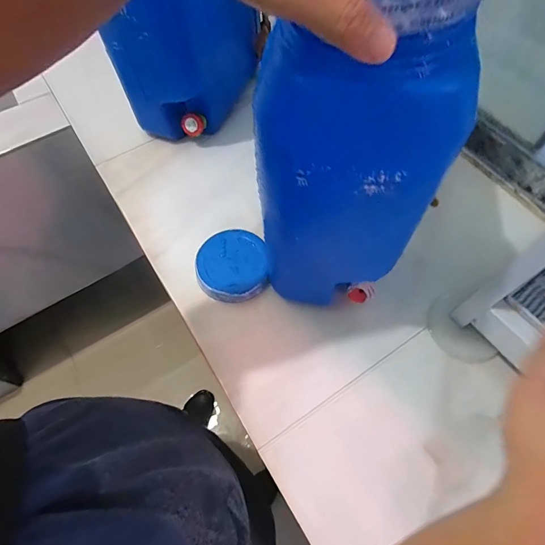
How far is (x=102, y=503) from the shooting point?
0.26 metres

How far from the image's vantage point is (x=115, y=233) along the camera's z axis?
1098mm

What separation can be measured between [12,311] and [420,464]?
44.68 inches

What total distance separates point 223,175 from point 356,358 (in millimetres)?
407

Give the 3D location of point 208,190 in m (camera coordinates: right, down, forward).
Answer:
(-0.120, -0.152, 0.663)

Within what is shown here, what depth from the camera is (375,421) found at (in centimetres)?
47.5

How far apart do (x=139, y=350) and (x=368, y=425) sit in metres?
1.26

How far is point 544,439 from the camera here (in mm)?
247

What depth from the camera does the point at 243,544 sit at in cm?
36.5

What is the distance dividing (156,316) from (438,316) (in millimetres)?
1203

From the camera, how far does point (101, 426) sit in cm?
33.2

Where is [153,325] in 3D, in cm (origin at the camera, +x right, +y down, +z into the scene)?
(-50.0, 22.2, 149.5)

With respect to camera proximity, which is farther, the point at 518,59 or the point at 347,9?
the point at 518,59

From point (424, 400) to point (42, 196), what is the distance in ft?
3.12

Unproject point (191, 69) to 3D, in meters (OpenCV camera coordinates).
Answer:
(-0.142, -0.353, 0.623)

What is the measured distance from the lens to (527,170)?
61.1 centimetres

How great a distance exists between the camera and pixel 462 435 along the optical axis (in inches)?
18.14

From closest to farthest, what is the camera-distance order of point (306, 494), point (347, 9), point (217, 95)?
point (347, 9)
point (306, 494)
point (217, 95)

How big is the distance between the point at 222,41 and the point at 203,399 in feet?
3.65

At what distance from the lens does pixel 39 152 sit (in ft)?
2.55

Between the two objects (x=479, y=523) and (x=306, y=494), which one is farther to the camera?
(x=306, y=494)

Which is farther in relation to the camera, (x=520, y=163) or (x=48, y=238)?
(x=48, y=238)

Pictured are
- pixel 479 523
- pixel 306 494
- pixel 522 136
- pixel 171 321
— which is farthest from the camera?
pixel 171 321
